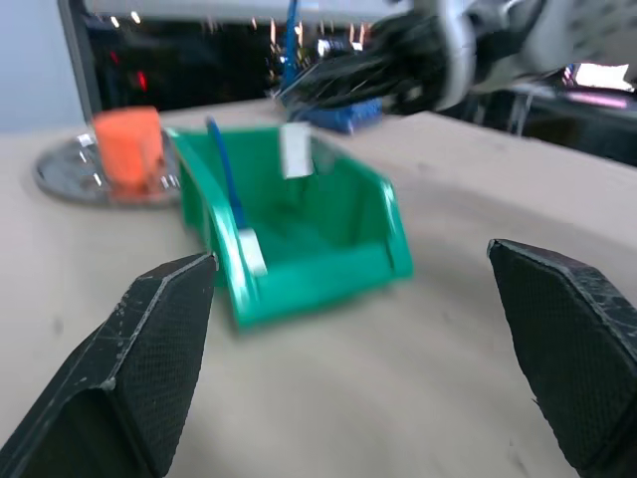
The distance between the lens and the point at [273, 222] is 319 mm.
Comparing the point at [515, 279] with the point at [328, 179], the nearer to the camera is the point at [515, 279].
Measured from the camera, the point at [574, 270] is 73 mm away.
Going straight from the point at [153, 416] to the point at [273, 222] covers 258 mm.
